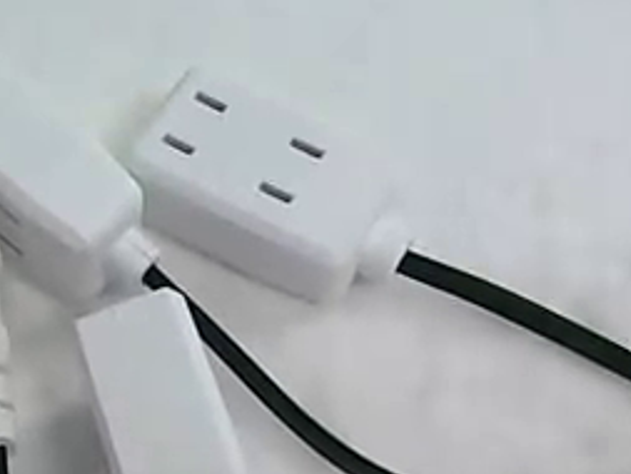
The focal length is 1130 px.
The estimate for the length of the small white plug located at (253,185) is five centimetres.
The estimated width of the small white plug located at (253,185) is three centimetres.
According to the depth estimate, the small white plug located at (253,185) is nineteen centimetres from the camera.
